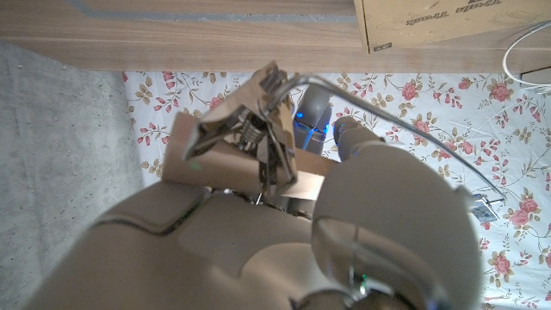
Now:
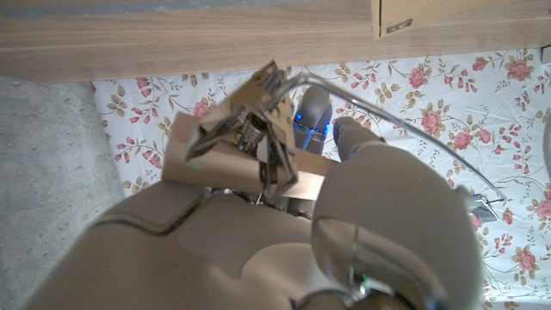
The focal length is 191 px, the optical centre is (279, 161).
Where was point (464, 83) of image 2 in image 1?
[451, 99]
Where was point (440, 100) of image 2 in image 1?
[428, 112]
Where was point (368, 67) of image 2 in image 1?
[367, 78]
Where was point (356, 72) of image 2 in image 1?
[356, 82]
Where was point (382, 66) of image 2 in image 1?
[379, 79]
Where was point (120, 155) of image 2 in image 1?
[142, 138]
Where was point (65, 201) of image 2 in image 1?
[91, 173]
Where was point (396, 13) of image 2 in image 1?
[378, 37]
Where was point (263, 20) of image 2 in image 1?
[280, 32]
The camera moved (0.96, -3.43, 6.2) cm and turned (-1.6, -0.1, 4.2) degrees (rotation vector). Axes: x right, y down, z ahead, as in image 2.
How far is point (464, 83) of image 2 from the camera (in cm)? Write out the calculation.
Same point in image 1: (451, 99)
Lens distortion: small
With the camera's turn undone = (451, 99) rotated by (1.6, 0.1, -4.2) degrees = (448, 80)
Disparity in x = 448 - 464 = -16 px
Pixels from centre = 448 - 279 = 169 px
Depth = (focal length * move right - pixels from centre * move ahead) / disparity = (191 * 0.96 - 169 * 6.2) / (-16) = (183.36 - 1047.8) / (-16) = -864.44 / (-16) = 54.0 cm
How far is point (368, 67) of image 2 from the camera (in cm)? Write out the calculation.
Same point in image 1: (367, 78)
Lens distortion: small, but non-square pixels can throw off triangulation
Estimated depth ~ 51.5 cm
